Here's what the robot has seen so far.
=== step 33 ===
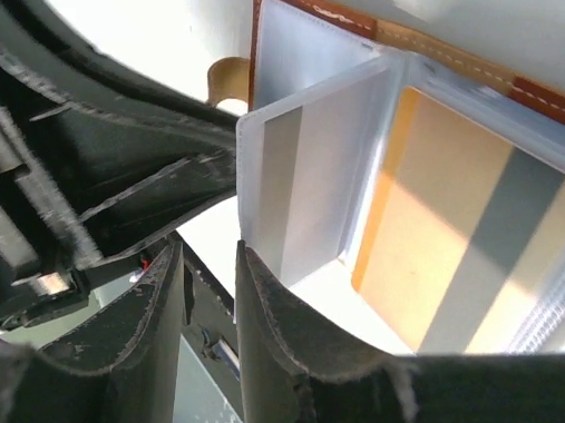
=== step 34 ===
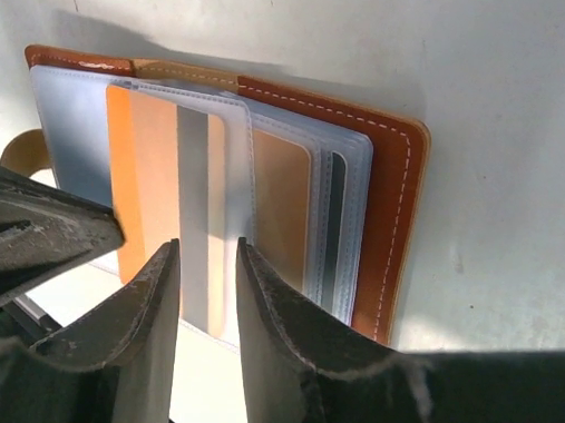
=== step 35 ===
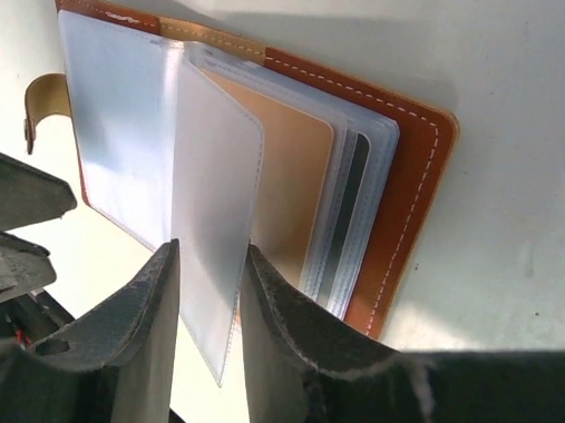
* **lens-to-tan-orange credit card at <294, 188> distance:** 5.2 inches
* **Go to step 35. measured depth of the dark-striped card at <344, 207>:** 4.9 inches
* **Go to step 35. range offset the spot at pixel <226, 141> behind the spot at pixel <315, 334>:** 2.1 inches
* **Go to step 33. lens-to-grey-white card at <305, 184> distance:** 6.1 inches
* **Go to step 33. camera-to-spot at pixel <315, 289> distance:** 9.5 inches
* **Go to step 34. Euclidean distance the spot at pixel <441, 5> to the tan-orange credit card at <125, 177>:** 4.6 inches
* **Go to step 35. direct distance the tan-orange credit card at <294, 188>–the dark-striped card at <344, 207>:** 0.6 inches
